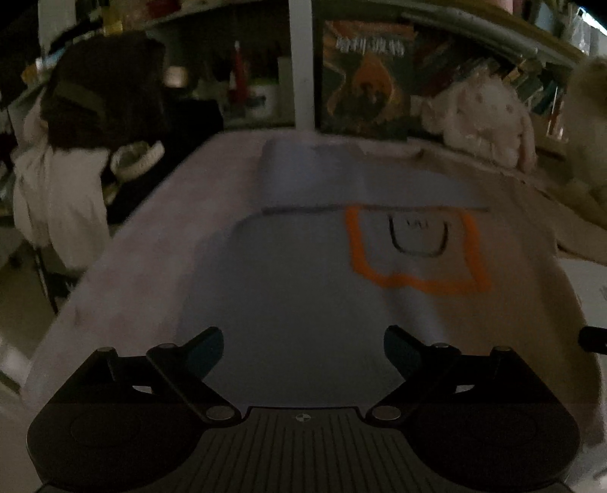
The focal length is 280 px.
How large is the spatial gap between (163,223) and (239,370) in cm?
21.6

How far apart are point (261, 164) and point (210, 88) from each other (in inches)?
16.65

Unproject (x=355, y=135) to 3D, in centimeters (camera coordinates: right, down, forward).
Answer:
(9.4, -23.0, 48.0)

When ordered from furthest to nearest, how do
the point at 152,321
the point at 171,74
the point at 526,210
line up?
the point at 171,74 > the point at 526,210 > the point at 152,321

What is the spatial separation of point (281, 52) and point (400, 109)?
28.6cm

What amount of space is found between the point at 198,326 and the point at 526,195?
46.6 cm

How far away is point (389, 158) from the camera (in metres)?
0.401

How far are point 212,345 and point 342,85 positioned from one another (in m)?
0.491

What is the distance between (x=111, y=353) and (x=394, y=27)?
56.3 cm

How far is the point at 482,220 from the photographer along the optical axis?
0.276m

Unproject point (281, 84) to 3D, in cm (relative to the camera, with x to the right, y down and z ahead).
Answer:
(-4.9, -37.6, 52.2)

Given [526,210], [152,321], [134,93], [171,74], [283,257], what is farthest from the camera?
[171,74]

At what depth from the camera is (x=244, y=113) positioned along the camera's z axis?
1.870 feet

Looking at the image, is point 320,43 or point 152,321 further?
point 320,43

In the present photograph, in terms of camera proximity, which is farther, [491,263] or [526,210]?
[526,210]

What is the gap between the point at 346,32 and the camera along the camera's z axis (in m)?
0.380

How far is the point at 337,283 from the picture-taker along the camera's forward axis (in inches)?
8.76

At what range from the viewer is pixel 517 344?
167 millimetres

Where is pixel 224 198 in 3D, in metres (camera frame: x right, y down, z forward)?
(-0.099, -0.077, 0.335)

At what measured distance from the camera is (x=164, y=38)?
1.592 ft

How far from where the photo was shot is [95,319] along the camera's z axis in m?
0.203

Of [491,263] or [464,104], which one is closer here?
[491,263]

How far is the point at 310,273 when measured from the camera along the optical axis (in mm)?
232
